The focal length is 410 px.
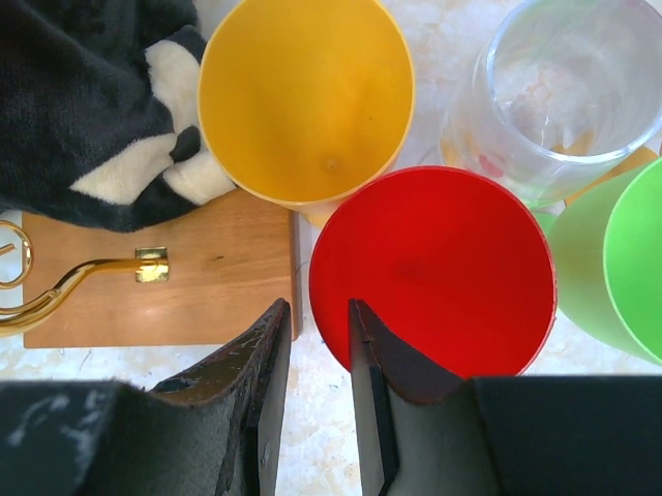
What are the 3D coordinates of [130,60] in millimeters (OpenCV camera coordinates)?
(-134, -128, 268)

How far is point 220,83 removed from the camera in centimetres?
15.9

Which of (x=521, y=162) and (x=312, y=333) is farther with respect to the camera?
(x=312, y=333)

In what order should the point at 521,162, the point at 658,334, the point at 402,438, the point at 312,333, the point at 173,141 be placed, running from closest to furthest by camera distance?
the point at 402,438 < the point at 521,162 < the point at 658,334 < the point at 173,141 < the point at 312,333

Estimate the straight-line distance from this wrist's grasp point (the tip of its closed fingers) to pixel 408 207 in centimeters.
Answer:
5.4

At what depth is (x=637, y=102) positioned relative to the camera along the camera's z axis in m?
0.13

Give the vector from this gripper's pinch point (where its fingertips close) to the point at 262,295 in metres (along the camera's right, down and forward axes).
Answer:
(-0.046, 0.011, 0.142)

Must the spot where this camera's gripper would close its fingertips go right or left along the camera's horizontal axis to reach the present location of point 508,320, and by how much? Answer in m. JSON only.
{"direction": "right", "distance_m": 0.070}

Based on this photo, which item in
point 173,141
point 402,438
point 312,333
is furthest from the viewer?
point 312,333

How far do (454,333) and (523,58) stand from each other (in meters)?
0.11

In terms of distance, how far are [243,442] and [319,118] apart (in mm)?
197

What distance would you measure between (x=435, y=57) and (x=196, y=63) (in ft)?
0.58

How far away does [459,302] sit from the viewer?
0.18m

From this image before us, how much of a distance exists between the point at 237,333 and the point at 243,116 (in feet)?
0.55

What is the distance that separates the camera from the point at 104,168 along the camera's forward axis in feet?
0.78

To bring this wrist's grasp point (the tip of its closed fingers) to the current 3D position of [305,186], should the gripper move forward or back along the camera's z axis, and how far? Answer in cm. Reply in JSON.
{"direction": "forward", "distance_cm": 7.6}

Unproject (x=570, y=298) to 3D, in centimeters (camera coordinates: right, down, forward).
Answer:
(9.7, 1.9, 16.3)

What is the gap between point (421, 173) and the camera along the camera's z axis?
0.463ft

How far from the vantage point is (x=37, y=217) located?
309 millimetres

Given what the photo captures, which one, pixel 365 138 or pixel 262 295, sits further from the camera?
pixel 262 295

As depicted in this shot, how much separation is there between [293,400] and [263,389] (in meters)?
0.24

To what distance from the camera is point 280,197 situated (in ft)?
0.58

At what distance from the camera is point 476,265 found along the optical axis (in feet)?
0.55

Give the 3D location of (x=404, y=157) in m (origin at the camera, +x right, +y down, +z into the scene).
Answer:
(0.056, -0.071, 0.305)

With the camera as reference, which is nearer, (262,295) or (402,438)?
(402,438)

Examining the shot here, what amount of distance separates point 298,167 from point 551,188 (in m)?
0.13

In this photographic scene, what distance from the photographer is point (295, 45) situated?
0.18 m
